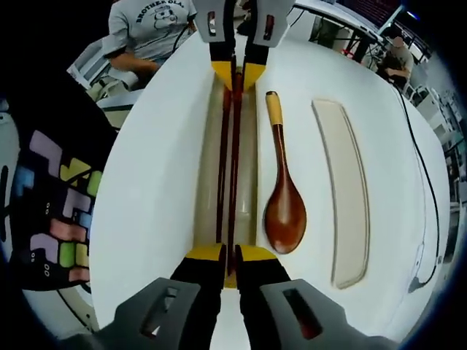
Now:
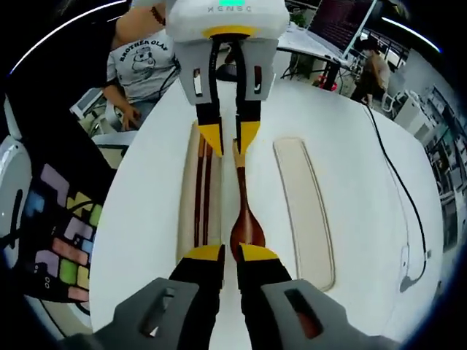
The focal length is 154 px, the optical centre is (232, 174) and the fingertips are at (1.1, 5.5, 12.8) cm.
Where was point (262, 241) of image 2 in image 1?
[302, 217]
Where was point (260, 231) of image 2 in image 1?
[300, 204]
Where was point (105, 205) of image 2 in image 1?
[105, 171]
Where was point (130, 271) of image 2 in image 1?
[135, 254]
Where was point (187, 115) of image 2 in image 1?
[205, 65]
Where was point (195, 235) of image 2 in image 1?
[219, 209]
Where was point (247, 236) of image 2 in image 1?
[284, 211]
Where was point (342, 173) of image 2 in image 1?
[380, 148]
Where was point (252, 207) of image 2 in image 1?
[292, 173]
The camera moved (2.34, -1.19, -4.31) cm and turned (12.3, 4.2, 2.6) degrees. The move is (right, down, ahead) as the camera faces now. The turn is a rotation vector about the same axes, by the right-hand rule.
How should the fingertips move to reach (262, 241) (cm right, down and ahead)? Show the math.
In image 1: (302, 217)
Lens distortion: too large to triangulate
Estimated depth ≈ 16.2 cm
Right of the camera ≈ 3.4 cm
Down from the camera ≈ 7.6 cm
Offset = (right, down, depth) − fingertips = (3.4, 7.6, 16.2) − (1.1, 5.5, 12.8) = (2.3, 2.1, 3.4) cm
If I closed now, would that point be between the fingertips? no
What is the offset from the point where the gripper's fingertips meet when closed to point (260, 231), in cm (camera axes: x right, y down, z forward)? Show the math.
In image 1: (300, 204)
Lens distortion: too large to triangulate
Estimated depth ≈ 16.7 cm
Right of the camera ≈ 3.2 cm
Down from the camera ≈ 6.6 cm
Offset = (right, down, depth) − fingertips = (3.2, 6.6, 16.7) − (1.1, 5.5, 12.8) = (2.1, 1.1, 3.9) cm
If I closed now, would that point be between the fingertips? no
